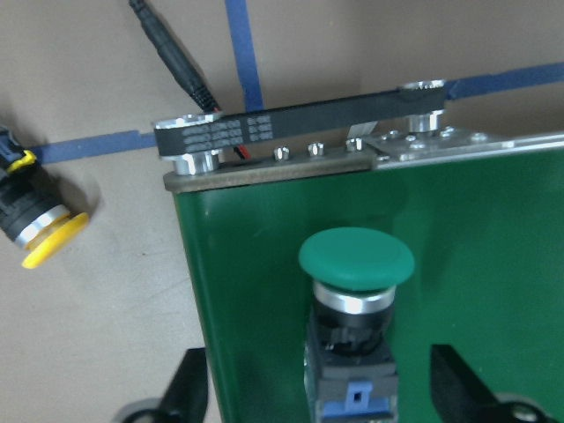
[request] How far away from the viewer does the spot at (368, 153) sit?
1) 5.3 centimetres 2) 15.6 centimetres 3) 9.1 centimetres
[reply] 2) 15.6 centimetres
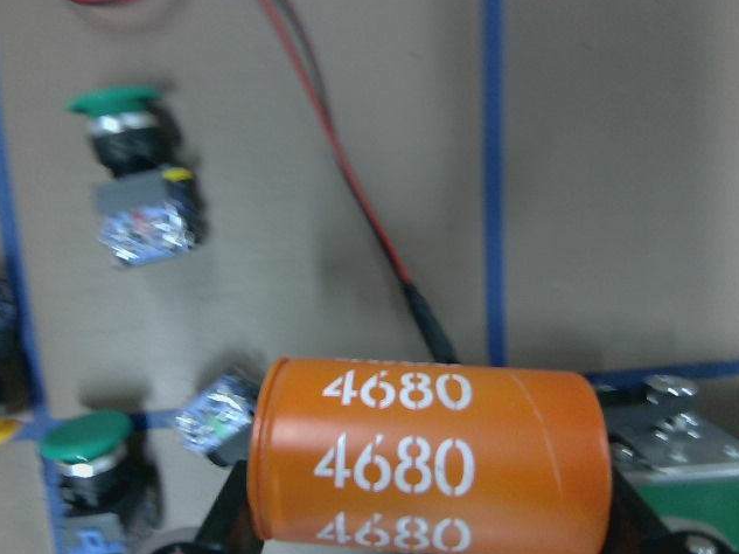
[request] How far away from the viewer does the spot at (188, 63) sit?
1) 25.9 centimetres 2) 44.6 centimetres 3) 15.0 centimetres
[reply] 1) 25.9 centimetres
